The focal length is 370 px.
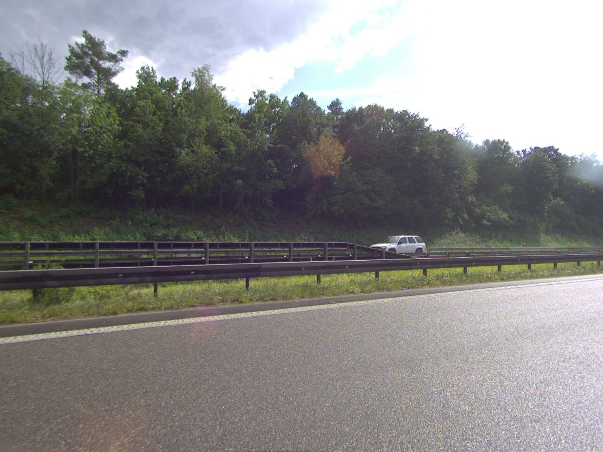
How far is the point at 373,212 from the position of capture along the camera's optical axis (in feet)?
169

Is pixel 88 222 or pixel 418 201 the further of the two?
pixel 418 201

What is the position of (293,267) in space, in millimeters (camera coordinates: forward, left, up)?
(8596, 191, -931)

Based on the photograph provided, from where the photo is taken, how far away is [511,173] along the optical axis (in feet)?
224

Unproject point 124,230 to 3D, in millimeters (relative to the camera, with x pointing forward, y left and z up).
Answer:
(29448, 14431, -377)

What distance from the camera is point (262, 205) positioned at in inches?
1633

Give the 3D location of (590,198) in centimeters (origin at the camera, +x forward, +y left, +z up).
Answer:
(8141, -6064, 549)

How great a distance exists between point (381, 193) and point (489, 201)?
1017 inches

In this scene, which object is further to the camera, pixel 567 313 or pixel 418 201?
pixel 418 201

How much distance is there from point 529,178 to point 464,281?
225 ft

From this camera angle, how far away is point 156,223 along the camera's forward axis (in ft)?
106

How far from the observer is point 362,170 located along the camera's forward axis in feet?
157

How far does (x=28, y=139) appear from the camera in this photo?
2959 cm

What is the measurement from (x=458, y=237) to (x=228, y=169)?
33.4 meters

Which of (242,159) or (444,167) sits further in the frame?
(444,167)

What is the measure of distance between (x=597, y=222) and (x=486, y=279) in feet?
286

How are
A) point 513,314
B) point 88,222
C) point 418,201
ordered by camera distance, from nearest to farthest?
point 513,314, point 88,222, point 418,201

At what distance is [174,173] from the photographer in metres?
37.5

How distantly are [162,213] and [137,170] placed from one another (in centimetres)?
482

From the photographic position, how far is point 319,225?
138ft

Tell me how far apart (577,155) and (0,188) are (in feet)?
331

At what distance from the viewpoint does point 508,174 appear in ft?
219

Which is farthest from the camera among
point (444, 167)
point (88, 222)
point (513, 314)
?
point (444, 167)
